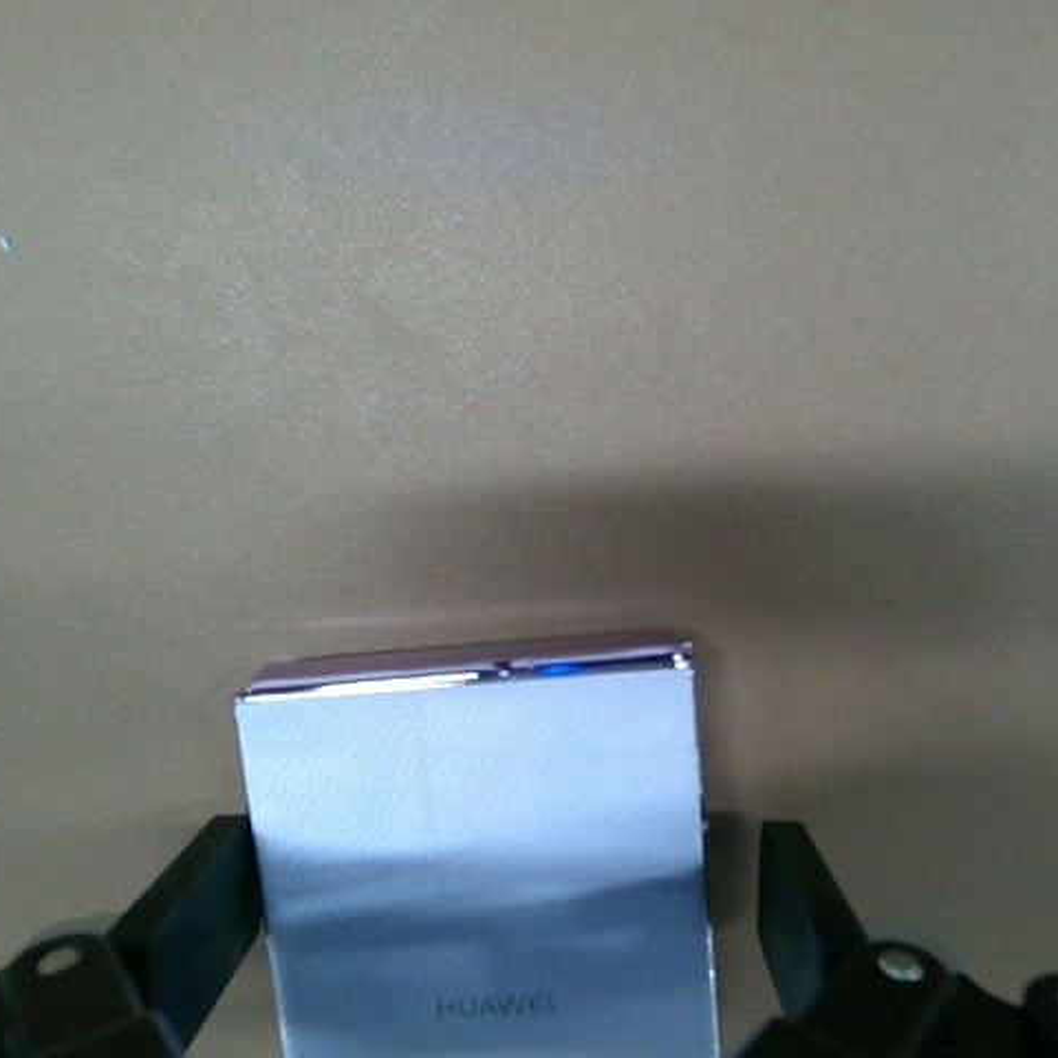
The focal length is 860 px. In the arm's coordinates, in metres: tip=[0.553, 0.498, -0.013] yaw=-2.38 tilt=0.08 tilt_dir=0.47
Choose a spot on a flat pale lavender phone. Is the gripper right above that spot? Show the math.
Flat pale lavender phone: at (474, 847)
Spot straight below the gripper: (518, 842)
Gap right in the image ≈ -0.002 m
Gap up in the image ≈ 0.013 m
Image right, in the arm's axes = (cos(yaw), sin(yaw)) = (cos(-2.38), sin(-2.38)) = (-0.724, -0.690)
Image up, in the arm's axes = (-sin(yaw), cos(yaw)) = (0.690, -0.724)
Move = gap right × image right + gap up × image up = -0.002 × (-0.724, -0.690) + 0.013 × (0.690, -0.724) = (0.010, -0.008) m
Target = tip + move = (0.553, 0.498) + (0.010, -0.008) = (0.563, 0.490) m
Length of the move = √(0.010² + (-0.008)²) = 0.013 m
Lined up (within 0.02 m)? 0.013 < 0.02, so yes
